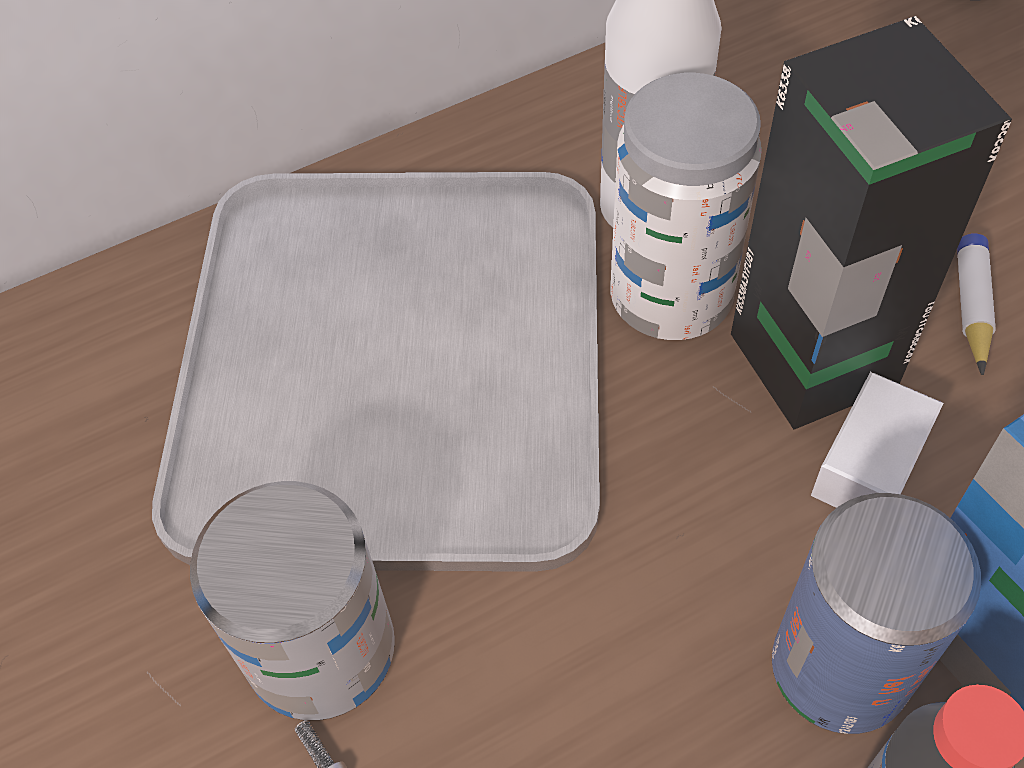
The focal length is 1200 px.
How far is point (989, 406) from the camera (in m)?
0.656
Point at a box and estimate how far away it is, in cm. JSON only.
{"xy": [859, 212], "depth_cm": 50.4}
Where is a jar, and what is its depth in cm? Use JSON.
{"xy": [682, 203], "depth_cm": 58.5}
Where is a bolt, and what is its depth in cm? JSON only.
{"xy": [315, 746], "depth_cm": 55.8}
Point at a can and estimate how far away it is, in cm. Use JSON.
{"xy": [295, 598], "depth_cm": 49.2}
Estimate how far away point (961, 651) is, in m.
0.557
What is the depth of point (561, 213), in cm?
73.9
